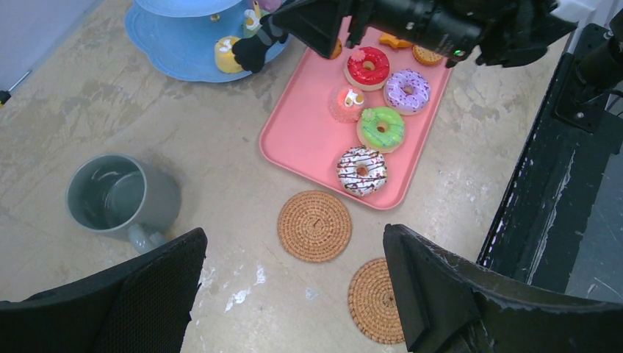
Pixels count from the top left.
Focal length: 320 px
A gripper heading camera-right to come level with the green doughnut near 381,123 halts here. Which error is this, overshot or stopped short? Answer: stopped short
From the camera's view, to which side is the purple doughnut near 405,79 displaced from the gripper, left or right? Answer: right
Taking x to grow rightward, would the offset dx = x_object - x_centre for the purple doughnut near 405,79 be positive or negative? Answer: positive
